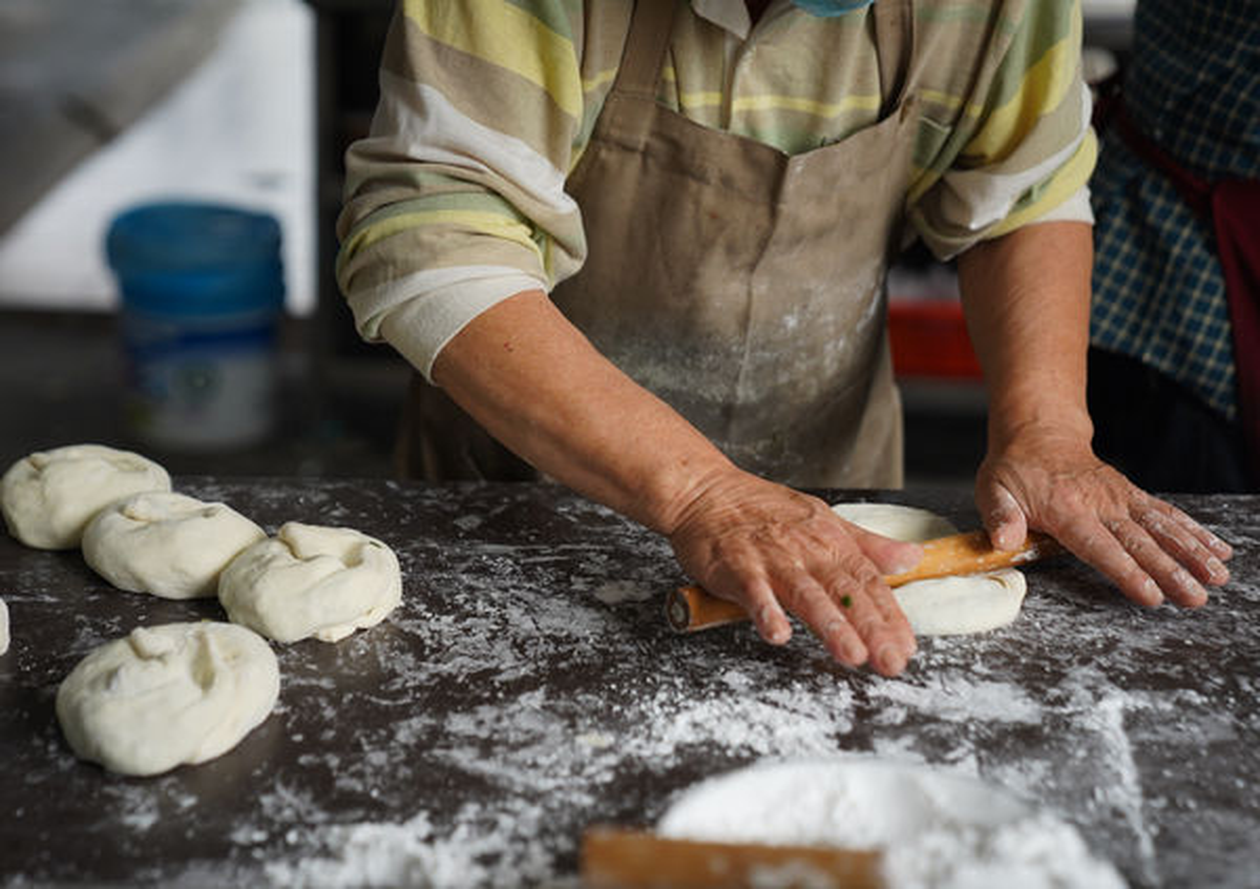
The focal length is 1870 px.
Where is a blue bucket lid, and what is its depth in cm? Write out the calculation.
Location: (192, 238)
Opposite edges: (106, 238), (278, 236)
Size in the image = √((278 − 106)² + (238 − 236)²) = 172 px
True size ≈ 25.6 cm
Depth = focal length × true size ÷ size in the image = 1870 × 25.6 ÷ 172 = 278.3 cm
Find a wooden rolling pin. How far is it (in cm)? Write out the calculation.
Location: (931, 566)
Opposite edges: (666, 616), (1053, 541)
Size in the image = √((1053 − 666)² + (616 − 541)²) = 394 px
True size ≈ 30.4 cm
Depth = focal length × true size ÷ size in the image = 1870 × 30.4 ÷ 394 = 144.3 cm
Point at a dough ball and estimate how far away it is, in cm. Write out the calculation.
Location: (166, 696)
Opposite edges: (61, 726), (276, 667)
Size in the image = √((276 − 61)² + (726 − 667)²) = 223 px
True size ≈ 14.8 cm
Depth = focal length × true size ÷ size in the image = 1870 × 14.8 ÷ 223 = 124.1 cm
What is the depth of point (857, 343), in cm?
174.0
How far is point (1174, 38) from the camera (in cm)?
179.6
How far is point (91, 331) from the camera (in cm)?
371.4
